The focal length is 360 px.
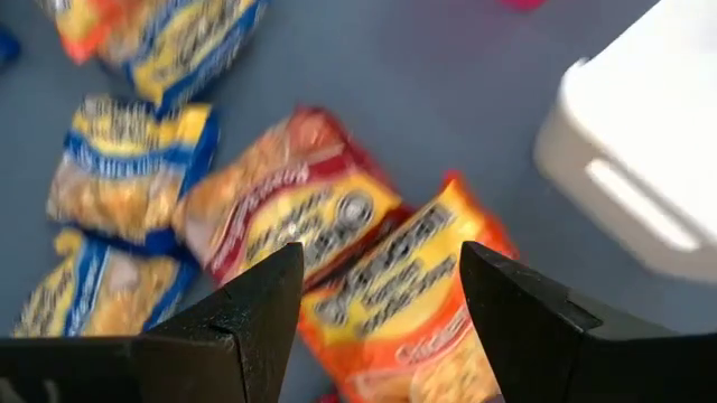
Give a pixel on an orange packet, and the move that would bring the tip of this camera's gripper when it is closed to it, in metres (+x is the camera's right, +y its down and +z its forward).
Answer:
[431, 302], offset (0.029, 0.037, 0.085)

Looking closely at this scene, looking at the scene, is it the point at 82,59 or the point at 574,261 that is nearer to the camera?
the point at 574,261

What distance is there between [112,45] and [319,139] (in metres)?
0.193

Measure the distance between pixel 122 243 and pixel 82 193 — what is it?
46mm

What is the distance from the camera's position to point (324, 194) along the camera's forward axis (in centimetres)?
22.6

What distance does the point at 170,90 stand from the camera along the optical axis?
0.259 m

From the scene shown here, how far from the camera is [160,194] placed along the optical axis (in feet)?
0.812

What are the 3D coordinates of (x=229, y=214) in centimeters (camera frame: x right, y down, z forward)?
(-8.0, 1.0, 22.9)

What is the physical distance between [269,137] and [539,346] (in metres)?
0.212

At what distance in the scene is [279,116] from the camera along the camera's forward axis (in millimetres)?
280

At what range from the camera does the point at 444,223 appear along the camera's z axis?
0.204 metres

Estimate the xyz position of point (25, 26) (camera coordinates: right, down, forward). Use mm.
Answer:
(-313, -163, 344)

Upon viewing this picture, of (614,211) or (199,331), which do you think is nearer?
(199,331)

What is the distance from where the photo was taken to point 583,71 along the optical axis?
17.3 cm

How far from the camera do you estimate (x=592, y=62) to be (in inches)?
7.62

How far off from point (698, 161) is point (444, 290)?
183 mm

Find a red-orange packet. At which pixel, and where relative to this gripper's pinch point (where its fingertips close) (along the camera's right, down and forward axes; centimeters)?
[285,218], offset (-5.4, -0.6, 11.5)

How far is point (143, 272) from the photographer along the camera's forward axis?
0.248 m

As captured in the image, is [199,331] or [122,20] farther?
[122,20]
